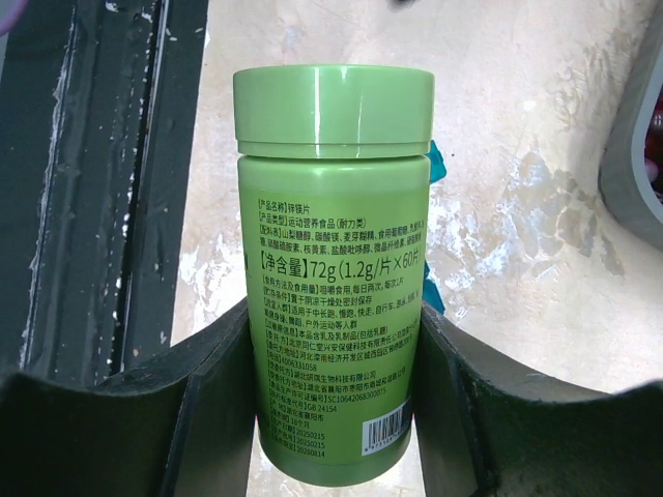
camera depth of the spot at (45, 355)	295 millimeters
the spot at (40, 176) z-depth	305 millimeters
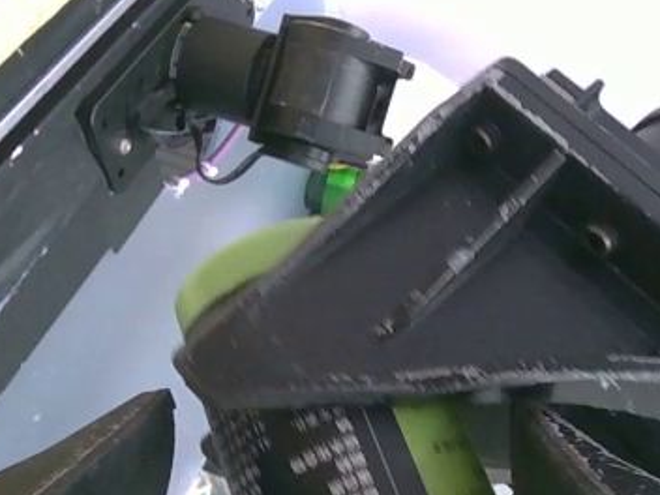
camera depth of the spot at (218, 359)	128 millimeters
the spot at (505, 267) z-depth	137 millimeters
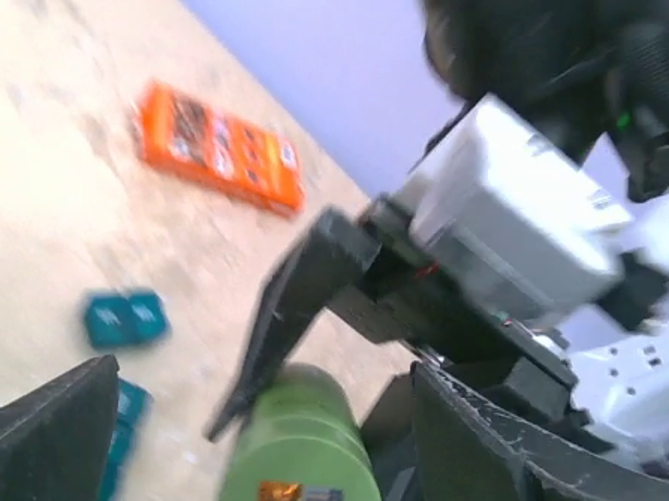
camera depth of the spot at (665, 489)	74 millimeters
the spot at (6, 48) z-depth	526 millimeters
